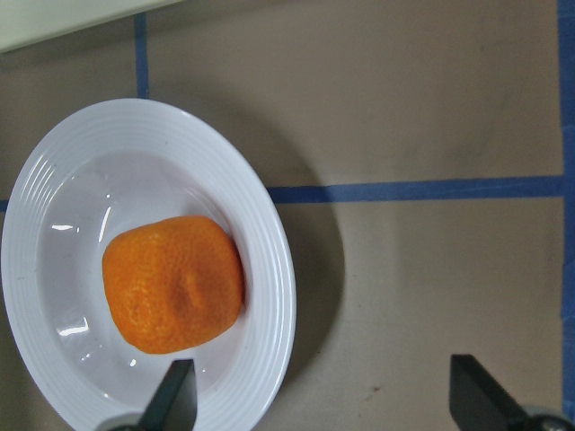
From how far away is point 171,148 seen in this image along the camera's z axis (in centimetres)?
23.8

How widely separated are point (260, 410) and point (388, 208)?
0.425ft

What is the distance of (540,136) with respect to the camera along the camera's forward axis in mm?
191

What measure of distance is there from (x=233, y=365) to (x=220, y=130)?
140 millimetres

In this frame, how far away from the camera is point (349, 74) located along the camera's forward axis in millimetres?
223

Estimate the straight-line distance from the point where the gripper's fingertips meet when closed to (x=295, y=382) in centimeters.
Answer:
9.7

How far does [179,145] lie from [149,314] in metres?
0.10

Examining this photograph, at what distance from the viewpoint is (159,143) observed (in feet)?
0.79

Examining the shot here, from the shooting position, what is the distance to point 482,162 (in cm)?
20.1

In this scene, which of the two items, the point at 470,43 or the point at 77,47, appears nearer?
the point at 470,43

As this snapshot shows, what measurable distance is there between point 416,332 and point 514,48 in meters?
0.15

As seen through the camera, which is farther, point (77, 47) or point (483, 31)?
point (77, 47)

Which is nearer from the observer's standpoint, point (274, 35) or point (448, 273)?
point (448, 273)

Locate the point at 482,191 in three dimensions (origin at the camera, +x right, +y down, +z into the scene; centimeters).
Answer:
(9.3, -1.2, 20.2)

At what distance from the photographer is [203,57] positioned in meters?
0.26

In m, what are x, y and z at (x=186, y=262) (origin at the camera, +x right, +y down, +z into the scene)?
(-0.050, 0.023, 0.202)

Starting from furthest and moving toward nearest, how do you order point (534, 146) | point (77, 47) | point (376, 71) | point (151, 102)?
point (77, 47)
point (151, 102)
point (376, 71)
point (534, 146)

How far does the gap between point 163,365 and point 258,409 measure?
0.267 feet

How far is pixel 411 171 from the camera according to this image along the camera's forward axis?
21.4 cm

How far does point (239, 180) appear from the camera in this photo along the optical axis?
0.22m

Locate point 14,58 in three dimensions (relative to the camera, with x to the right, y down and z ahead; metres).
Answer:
(-0.216, -0.123, 0.326)

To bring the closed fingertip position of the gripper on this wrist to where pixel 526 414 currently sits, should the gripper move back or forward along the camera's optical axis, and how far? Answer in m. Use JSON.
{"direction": "back", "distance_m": 0.050}

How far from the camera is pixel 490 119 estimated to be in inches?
7.82

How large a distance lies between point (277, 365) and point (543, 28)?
207 mm

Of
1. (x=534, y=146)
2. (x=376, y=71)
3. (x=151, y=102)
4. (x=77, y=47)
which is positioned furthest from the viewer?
(x=77, y=47)

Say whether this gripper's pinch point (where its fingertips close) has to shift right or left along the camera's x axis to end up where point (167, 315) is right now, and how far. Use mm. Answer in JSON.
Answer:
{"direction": "left", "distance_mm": 69}

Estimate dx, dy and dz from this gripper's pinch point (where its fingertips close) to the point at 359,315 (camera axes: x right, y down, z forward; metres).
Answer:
(0.027, -0.003, 0.069)
